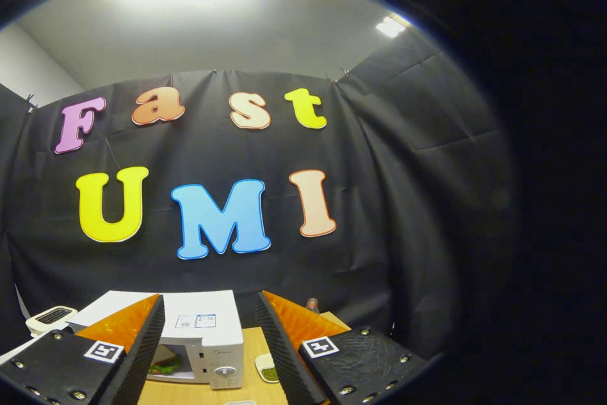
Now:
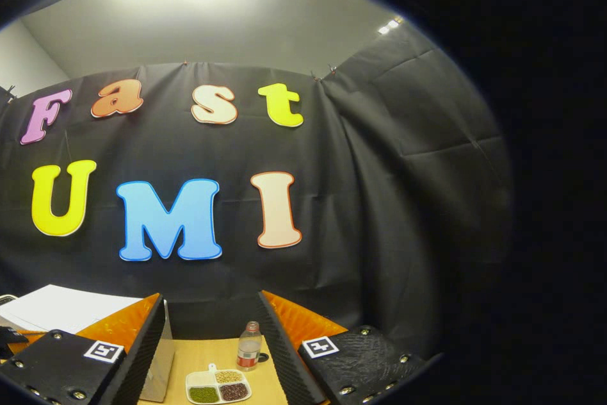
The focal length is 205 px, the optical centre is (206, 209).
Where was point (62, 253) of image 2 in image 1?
[116, 258]
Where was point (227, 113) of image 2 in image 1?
[262, 119]
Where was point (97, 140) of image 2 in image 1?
[143, 147]
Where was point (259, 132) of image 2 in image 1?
[291, 135]
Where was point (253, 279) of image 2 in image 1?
[298, 266]
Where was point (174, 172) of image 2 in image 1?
[223, 174]
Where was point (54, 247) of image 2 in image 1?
[106, 254]
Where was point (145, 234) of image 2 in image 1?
[202, 232]
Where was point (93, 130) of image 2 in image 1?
[137, 137]
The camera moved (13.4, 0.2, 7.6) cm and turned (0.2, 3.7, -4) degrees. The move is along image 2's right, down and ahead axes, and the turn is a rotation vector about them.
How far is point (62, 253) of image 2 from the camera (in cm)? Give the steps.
Same point in image 1: (116, 258)
Lens distortion: too large to triangulate
Depth ≈ 59.9 cm
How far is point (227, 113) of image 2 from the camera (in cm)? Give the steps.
Same point in image 1: (262, 119)
Lens distortion: too large to triangulate
Depth ≈ 70.9 cm
